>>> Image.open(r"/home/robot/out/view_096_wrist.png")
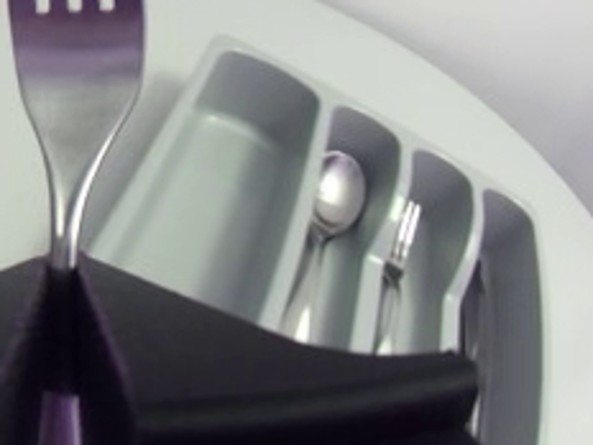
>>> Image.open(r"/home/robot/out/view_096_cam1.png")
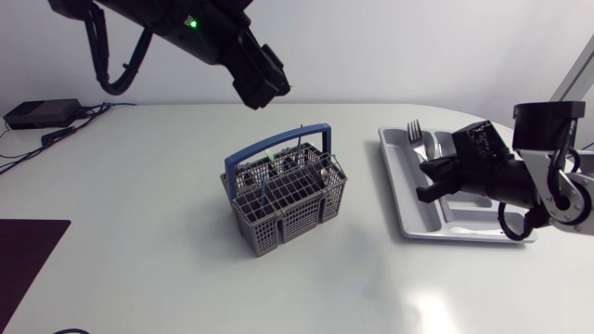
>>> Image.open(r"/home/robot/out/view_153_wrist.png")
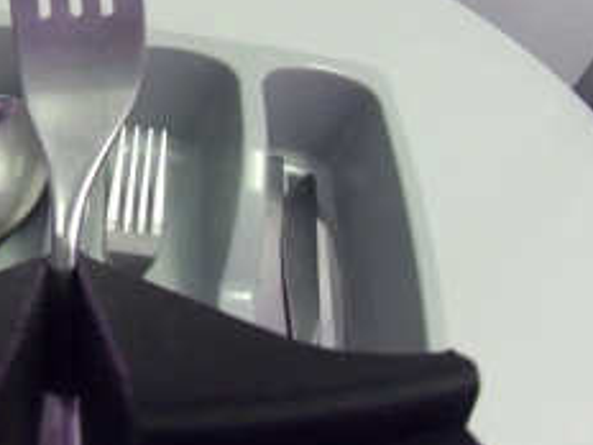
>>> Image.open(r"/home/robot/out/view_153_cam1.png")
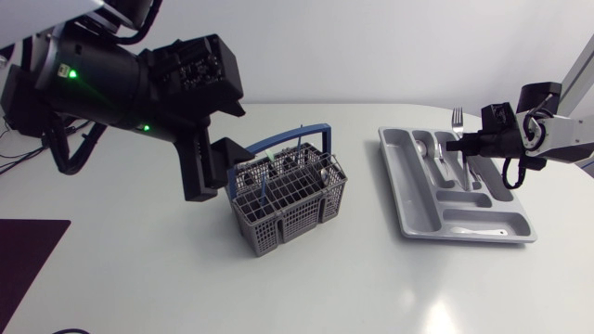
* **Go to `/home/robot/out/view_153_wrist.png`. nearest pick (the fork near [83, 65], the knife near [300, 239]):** fork
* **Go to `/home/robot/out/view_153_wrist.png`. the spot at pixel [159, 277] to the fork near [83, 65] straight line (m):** 0.14
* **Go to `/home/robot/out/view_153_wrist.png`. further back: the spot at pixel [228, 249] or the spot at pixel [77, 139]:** spot at pixel [228, 249]
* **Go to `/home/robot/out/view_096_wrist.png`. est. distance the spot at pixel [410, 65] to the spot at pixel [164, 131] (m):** 0.40
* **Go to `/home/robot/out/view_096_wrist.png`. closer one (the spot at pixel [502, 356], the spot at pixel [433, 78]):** spot at pixel [502, 356]
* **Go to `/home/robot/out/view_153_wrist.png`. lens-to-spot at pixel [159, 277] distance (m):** 0.23
